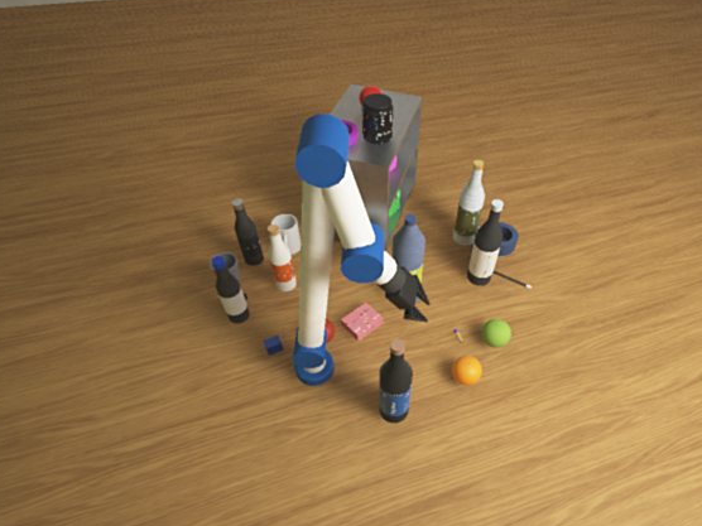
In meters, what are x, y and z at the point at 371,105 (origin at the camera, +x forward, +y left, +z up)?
(1.310, -0.060, 0.427)

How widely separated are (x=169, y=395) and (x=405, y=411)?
1.980 feet

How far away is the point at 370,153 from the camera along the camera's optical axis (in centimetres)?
135.6

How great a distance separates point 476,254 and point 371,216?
1.127ft

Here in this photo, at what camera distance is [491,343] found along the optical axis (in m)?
1.24

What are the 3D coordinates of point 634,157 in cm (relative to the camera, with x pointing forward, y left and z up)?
(187.5, -119.1, 45.1)

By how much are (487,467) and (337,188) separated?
750mm

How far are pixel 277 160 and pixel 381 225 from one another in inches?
25.39

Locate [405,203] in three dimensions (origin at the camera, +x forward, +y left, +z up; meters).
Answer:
(1.706, -0.202, 0.215)

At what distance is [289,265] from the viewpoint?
4.554 feet

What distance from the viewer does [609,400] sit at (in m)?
1.14

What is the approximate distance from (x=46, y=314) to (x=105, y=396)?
0.36 metres

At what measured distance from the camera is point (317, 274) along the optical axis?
3.047ft

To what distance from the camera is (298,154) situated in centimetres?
71.6

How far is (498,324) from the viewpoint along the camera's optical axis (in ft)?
4.05

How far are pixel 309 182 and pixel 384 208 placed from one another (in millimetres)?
689

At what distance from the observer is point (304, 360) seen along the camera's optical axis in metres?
1.14

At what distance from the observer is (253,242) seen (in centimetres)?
146.4
